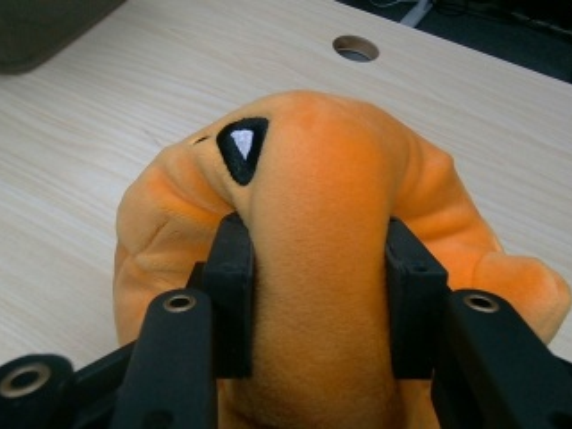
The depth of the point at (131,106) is 31 cm.
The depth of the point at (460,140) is 34 cm.
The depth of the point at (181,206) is 11 cm.
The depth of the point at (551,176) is 33 cm.
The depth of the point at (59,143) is 28 cm.
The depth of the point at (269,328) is 8 cm.
